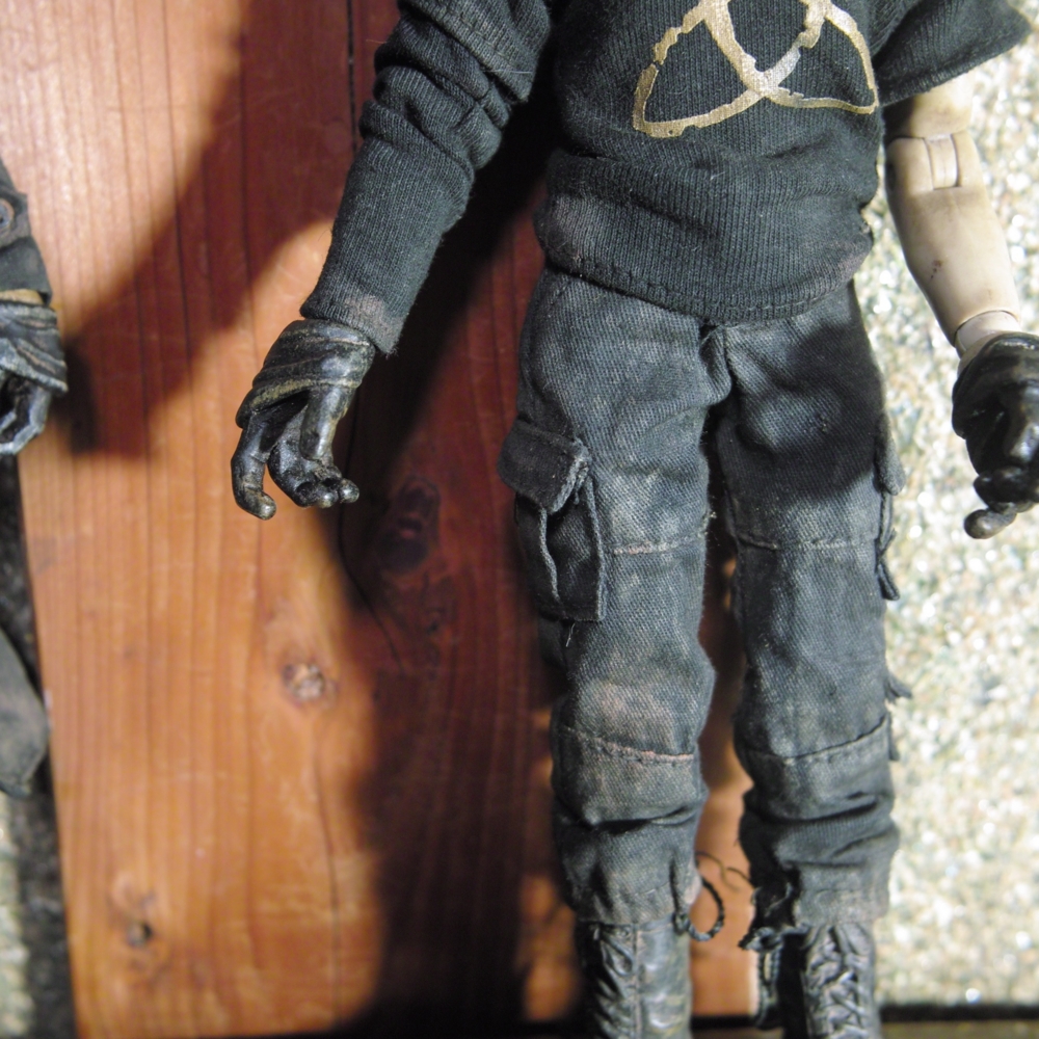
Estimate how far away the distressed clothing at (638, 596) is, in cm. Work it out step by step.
Opposite edges: (634, 298), (630, 923)
Actual span ≈ 13.4 cm
Apparent span = √((634 - 630)² + (923 - 298)²) = 625 px
Focal length ≈ 1120 px
Depth = focal length · actual span / apparent span = 1120 · 13.4 / 625 = 24.0 cm
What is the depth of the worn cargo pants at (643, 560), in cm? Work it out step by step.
Opposite edges: (631, 296), (627, 926)
Actual span ≈ 13.5 cm
Apparent span = √((631 - 627)² + (926 - 296)²) = 630 px
Depth = focal length · actual span / apparent span = 1120 · 13.5 / 630 = 24.0 cm
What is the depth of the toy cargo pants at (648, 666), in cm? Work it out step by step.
Opposite edges: (640, 298), (640, 922)
Actual span ≈ 13.4 cm
Apparent span = 922 - 298 = 624 px
Depth = focal length · actual span / apparent span = 1120 · 13.4 / 624 = 24.1 cm
